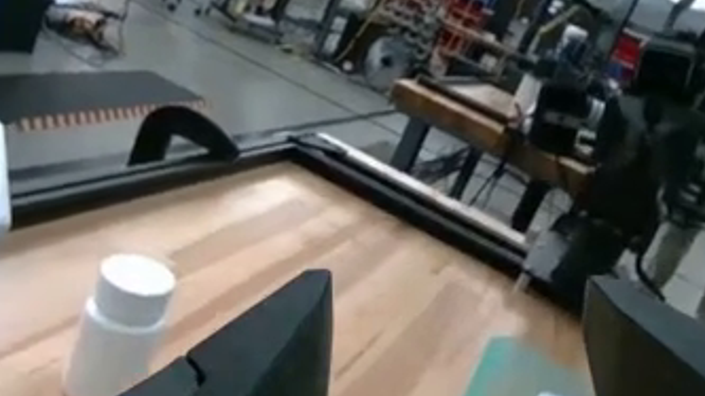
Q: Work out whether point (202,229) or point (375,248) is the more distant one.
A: Point (375,248) is the farther one.
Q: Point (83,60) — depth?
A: Around 3909 mm.
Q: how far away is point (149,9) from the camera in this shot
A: That's 5199 mm.
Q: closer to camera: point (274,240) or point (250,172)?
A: Point (274,240) is nearer.
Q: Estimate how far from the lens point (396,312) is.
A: Maybe 583 mm.
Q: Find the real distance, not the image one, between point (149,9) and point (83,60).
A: Estimated: 1439 mm.
